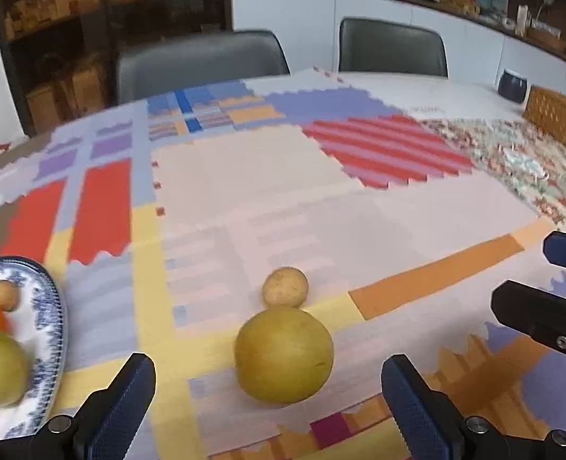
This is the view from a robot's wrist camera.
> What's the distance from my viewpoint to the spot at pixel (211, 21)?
1128 mm.
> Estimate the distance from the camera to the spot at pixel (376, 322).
197 mm.
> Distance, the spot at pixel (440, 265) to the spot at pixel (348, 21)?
852 mm.
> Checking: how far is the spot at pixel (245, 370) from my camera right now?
139 mm.
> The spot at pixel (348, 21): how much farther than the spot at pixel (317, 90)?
235 mm.
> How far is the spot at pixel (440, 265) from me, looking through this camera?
236 mm.
